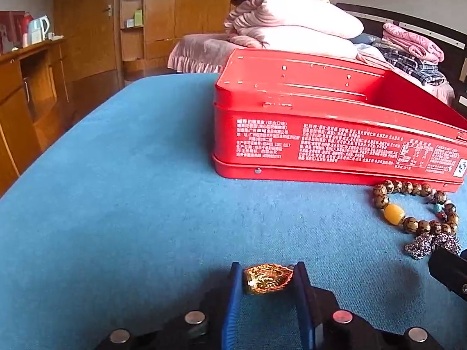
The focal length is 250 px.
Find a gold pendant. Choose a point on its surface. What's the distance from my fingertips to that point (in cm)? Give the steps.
Where the fingertips would meet: pixel (267, 270), depth ≈ 13.1 cm
Gold pendant: pixel (261, 278), depth ≈ 11.7 cm
Ahead = object depth - fingertip depth = 11.7 - 13.1 = -1.4 cm
Right of the fingertips ≈ -0.3 cm
Down from the fingertips ≈ 0.0 cm
Distance = √(ahead² + right² + down²) = √((-1.4)² + (-0.3)² + 0.0²) = 1.4 cm
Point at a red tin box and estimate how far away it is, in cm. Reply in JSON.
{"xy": [295, 117], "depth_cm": 15.4}
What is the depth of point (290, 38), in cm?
98.4
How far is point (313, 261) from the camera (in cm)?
13.5
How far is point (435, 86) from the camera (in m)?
1.412
